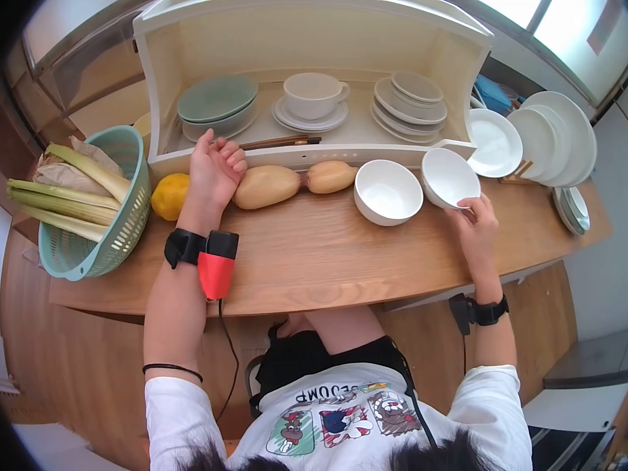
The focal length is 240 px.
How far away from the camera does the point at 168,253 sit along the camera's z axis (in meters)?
0.250

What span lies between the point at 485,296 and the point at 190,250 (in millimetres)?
400

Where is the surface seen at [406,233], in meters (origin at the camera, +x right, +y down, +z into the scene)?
(0.140, -0.003, 0.350)

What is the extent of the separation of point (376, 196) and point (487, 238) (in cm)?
18.4

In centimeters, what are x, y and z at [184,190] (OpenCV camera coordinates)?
(-17.5, -6.0, 28.8)

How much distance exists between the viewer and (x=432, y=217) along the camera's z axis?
36.7 cm

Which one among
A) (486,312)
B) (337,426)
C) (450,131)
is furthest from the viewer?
(450,131)

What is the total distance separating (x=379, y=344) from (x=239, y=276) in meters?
0.568

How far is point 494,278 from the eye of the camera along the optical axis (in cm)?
27.5

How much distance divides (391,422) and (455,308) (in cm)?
21.9

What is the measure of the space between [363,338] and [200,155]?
0.457 meters

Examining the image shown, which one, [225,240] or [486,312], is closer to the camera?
[225,240]

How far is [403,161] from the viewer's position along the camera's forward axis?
1.212ft

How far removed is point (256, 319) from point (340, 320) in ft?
1.926

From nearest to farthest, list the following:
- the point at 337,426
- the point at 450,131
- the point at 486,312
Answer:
the point at 337,426, the point at 486,312, the point at 450,131

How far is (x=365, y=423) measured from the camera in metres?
0.198

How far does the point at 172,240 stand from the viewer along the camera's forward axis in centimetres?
25.3

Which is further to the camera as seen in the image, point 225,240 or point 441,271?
point 441,271

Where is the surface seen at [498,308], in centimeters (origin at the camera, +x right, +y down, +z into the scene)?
(27.0, 10.9, 26.9)

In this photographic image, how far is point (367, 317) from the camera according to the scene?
50.7 cm

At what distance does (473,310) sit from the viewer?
1.009 feet

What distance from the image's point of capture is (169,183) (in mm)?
295

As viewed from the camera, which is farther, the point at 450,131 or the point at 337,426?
the point at 450,131
